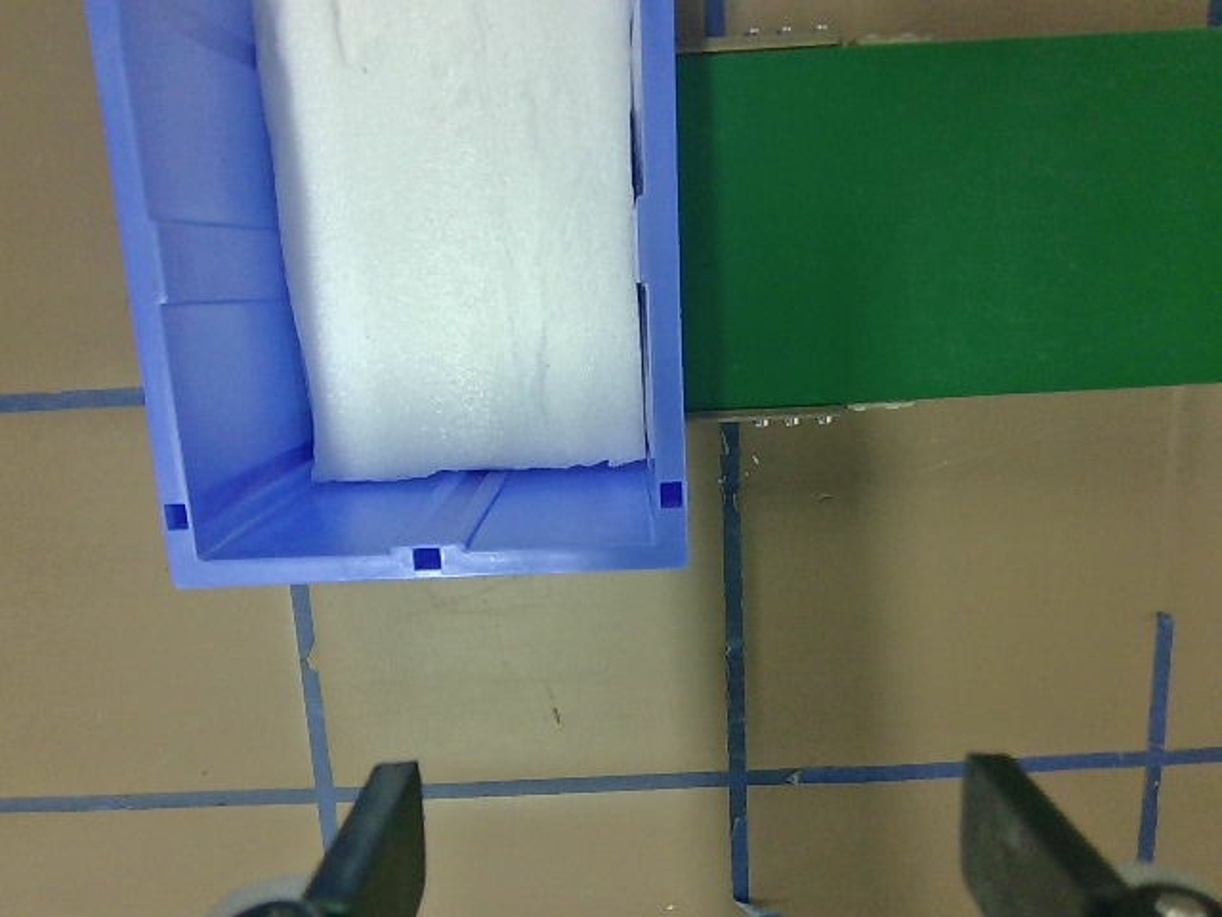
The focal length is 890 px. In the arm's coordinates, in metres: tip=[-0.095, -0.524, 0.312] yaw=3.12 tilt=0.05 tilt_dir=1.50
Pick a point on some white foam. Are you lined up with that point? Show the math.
White foam: pixel (451, 148)
Spot straight below the gripper: (653, 535)
Gap right in the picture ~ -0.088 m
Gap up in the picture ~ 0.161 m
Picture right, in the arm's axes = (cos(yaw), sin(yaw)) = (cos(3.12), sin(3.12)) = (-1.000, 0.022)
Picture up, in the arm's axes = (-sin(yaw), cos(yaw)) = (-0.022, -1.000)
Move = gap right * picture right + gap up * picture up = -0.088 * (-1.000, 0.022) + 0.161 * (-0.022, -1.000) = (0.084, -0.163) m
New position = tip + move = (-0.095, -0.524) + (0.084, -0.163) = (-0.011, -0.687) m
Length of the move = sqrt(0.084**2 + (-0.163)**2) = 0.183 m
Lined up (within 0.02 m)? 0.183 >= 0.02, so no
